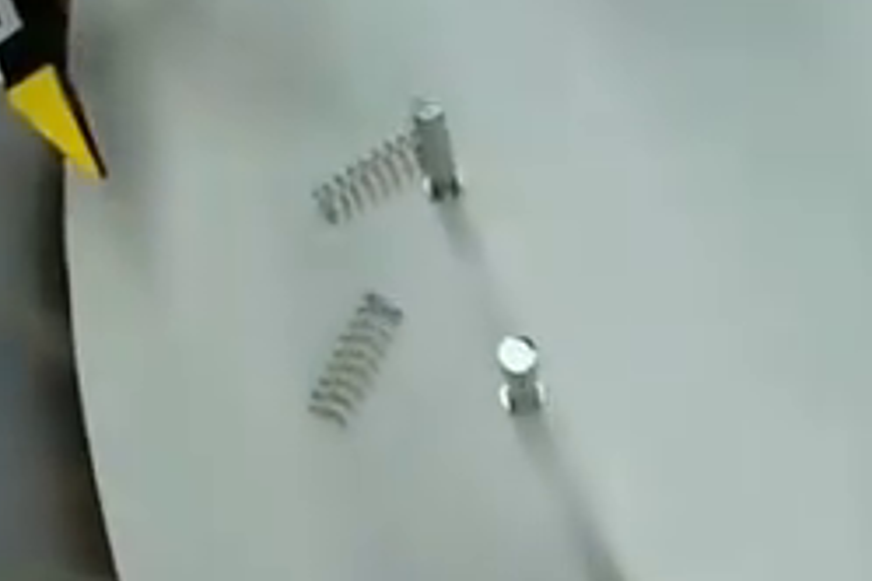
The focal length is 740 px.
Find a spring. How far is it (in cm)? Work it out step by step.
Position in the image: (365, 341)
Endpoints: (326, 419), (387, 297)
Size in pixels = √((387 − 326)² + (419 − 297)²) = 136 px
True size ≈ 5.4 cm
Depth = focal length × true size / size in pixels = 740 × 5.4 / 136 = 29.4 cm
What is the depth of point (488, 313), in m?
0.289
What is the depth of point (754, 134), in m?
0.320
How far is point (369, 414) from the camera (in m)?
0.275
